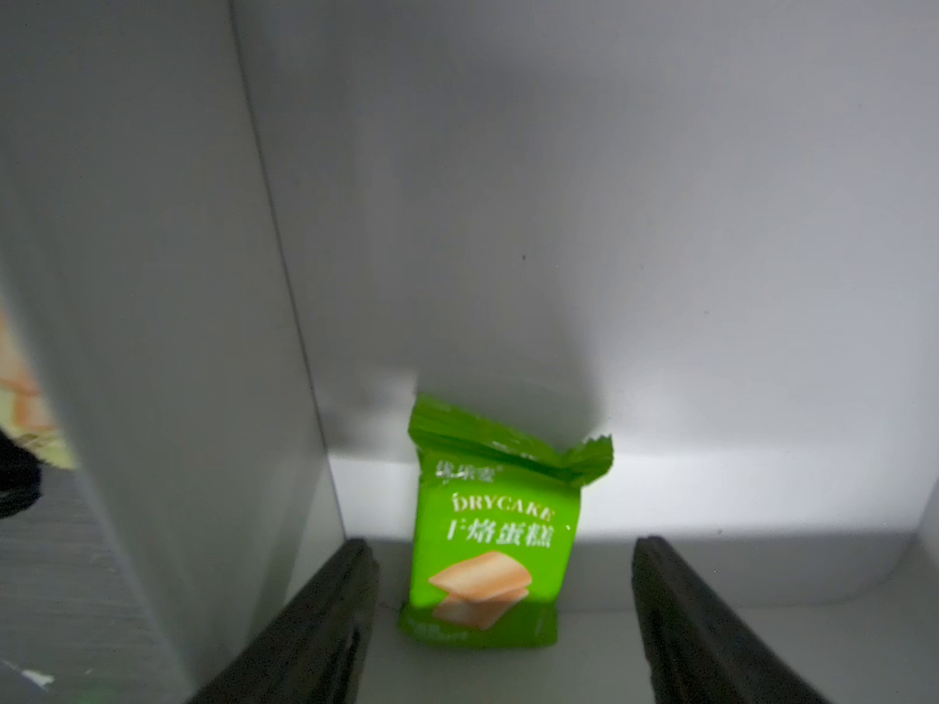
**Question:** I need to know whether the green packet is less than 0.03 m from the hand's fingertips.
**Answer:** yes

